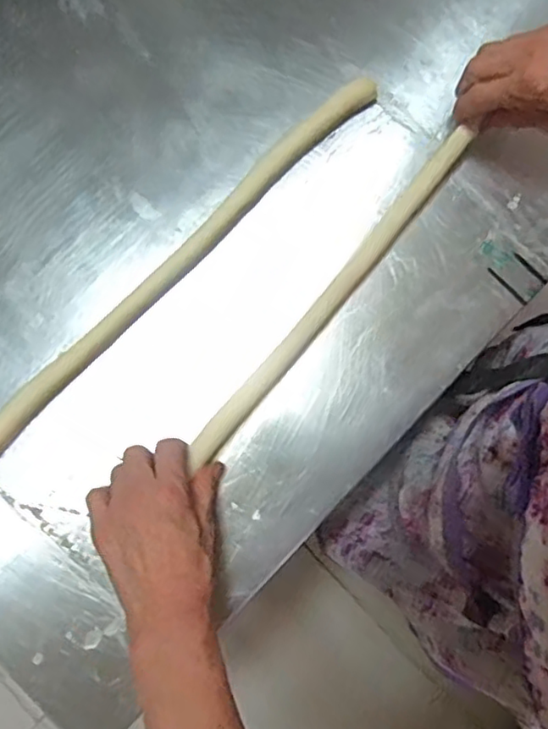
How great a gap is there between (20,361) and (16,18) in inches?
12.88

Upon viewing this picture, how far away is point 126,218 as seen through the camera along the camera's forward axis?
1.734 feet

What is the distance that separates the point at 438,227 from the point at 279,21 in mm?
238

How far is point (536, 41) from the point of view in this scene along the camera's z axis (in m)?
0.457

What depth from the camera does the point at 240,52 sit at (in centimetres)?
55.1

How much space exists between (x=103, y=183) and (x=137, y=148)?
0.044m

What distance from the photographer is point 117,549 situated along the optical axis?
0.415 meters

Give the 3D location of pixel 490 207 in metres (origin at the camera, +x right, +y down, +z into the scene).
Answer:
(0.188, -0.137, 0.538)

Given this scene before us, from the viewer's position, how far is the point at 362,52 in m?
0.558

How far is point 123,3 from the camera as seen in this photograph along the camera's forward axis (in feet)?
1.839

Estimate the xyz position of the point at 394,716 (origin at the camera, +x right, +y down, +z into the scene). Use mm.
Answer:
(252, 741, 1313)

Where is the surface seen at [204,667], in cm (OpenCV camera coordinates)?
(-4.0, 17.6, 36.0)

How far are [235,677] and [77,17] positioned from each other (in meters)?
1.220

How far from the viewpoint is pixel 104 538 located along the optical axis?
425mm

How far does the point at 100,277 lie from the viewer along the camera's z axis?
1.703ft

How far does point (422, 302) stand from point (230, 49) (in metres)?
0.285

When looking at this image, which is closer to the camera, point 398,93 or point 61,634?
point 61,634

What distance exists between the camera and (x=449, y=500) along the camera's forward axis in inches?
17.17

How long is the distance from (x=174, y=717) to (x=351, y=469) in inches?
8.89

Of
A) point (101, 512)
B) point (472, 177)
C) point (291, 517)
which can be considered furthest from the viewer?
point (472, 177)

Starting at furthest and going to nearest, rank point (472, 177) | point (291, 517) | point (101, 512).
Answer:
point (472, 177) > point (291, 517) > point (101, 512)

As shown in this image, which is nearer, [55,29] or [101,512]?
[101,512]

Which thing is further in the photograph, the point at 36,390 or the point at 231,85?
the point at 231,85
